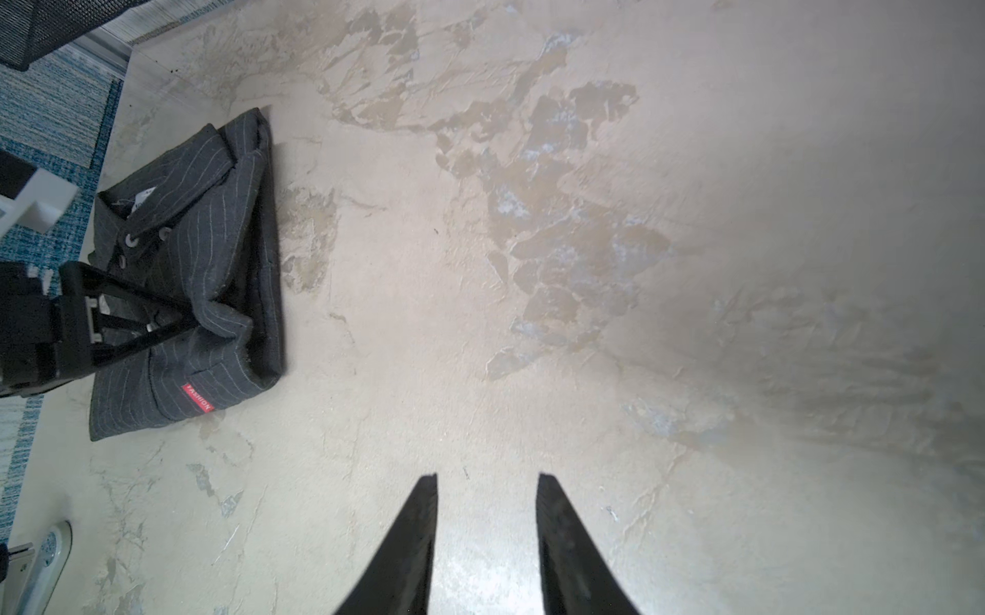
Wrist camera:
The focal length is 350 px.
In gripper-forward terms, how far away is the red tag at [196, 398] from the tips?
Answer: 0.15 metres
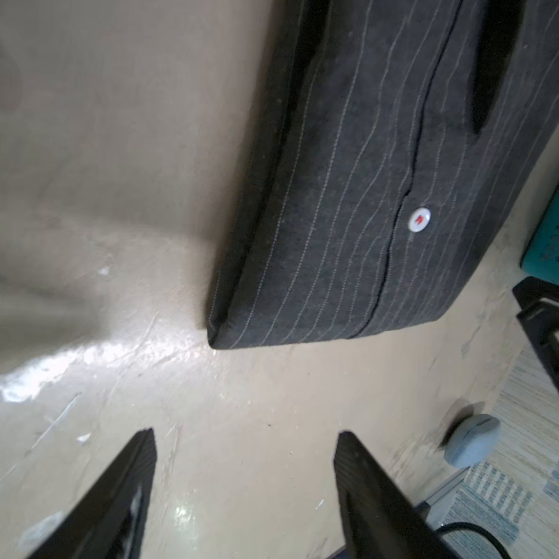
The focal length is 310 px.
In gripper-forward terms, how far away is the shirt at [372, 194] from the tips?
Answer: 0.06 metres
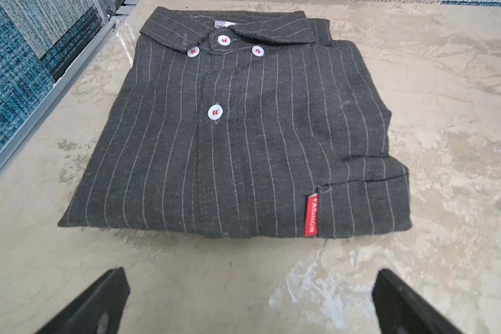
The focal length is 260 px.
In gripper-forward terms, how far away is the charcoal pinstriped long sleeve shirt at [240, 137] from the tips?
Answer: 0.09 metres
